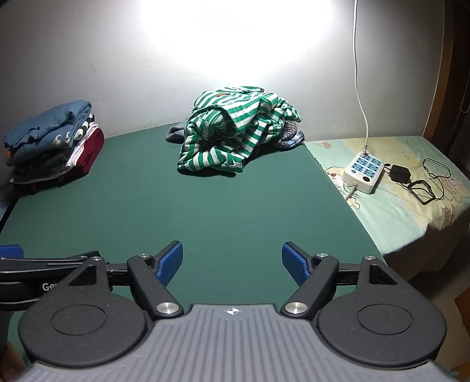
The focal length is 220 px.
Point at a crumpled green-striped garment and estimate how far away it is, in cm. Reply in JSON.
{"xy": [235, 132], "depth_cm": 40.2}
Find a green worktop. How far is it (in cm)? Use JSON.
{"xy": [229, 205], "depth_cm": 34.8}
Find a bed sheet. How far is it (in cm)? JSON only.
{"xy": [411, 212], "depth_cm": 45.5}
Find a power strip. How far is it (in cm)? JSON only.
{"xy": [364, 170], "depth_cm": 54.6}
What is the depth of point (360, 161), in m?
0.58
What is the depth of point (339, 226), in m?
0.30
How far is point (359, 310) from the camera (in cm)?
4.9
